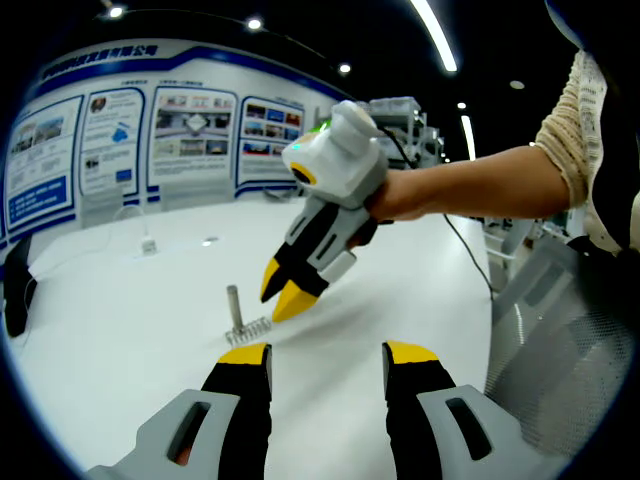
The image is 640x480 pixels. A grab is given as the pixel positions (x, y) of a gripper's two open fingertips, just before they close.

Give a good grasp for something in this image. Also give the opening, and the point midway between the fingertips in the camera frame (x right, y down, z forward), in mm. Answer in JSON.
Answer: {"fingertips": [[225, 300], [249, 325]], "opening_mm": 54, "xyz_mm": [-91, 70, 202]}

